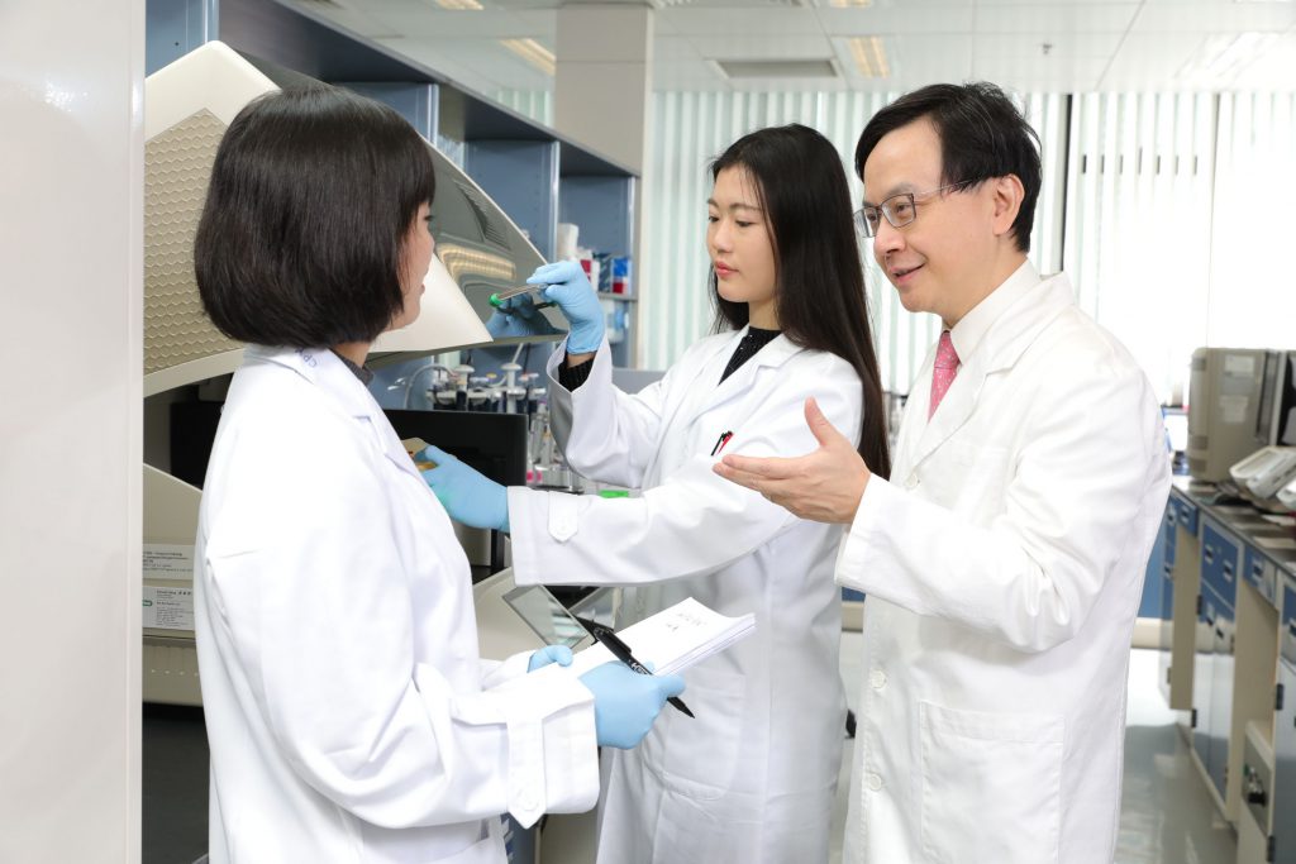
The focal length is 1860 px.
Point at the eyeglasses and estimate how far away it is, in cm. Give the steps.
Pixel: (897, 209)
Edges: (856, 225), (978, 180)
Size in pixels = √((978 - 856)² + (225 - 180)²) = 130 px
True size ≈ 13.4 cm
Distance = focal length · true size / size in pixels = 1860 · 13.4 / 130 = 191.7 cm
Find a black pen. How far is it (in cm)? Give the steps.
Pixel: (629, 658)
Edges: (582, 623), (692, 715)
Size in pixels = √((692 - 582)² + (715 - 623)²) = 143 px
True size ≈ 12.8 cm
Distance = focal length · true size / size in pixels = 1860 · 12.8 / 143 = 166.5 cm
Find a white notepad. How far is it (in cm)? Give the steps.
Pixel: (672, 639)
Edges: (572, 662), (754, 619)
Size in pixels = √((754 - 572)² + (662 - 619)²) = 187 px
True size ≈ 17.5 cm
Distance = focal length · true size / size in pixels = 1860 · 17.5 / 187 = 174.1 cm
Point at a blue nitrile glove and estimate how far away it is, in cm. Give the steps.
Pixel: (628, 702)
Edges: (594, 722), (677, 676)
Size in pixels = √((677 - 594)² + (722 - 676)²) = 95 px
True size ≈ 8.1 cm
Distance = focal length · true size / size in pixels = 1860 · 8.1 / 95 = 158.6 cm
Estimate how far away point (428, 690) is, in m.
1.478
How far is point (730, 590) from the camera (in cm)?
216.6
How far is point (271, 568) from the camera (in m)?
1.404
